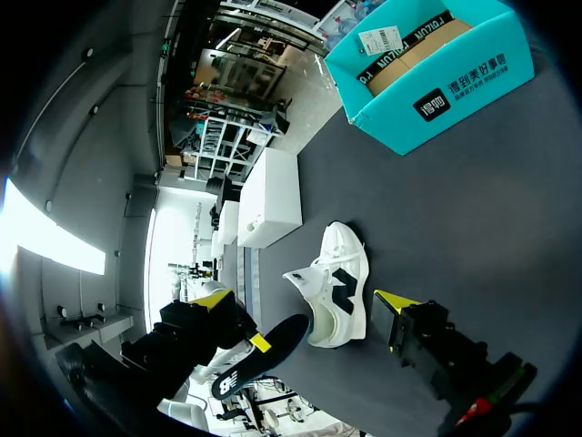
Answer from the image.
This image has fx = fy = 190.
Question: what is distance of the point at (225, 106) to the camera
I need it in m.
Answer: 2.602 m

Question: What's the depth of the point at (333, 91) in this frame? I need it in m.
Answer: 2.012 m

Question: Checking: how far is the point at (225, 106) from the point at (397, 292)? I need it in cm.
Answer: 347.8 cm

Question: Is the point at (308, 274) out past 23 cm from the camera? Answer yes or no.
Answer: yes

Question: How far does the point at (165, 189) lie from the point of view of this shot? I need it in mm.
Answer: 4038 mm

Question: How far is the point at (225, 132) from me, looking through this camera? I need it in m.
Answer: 3.554 m

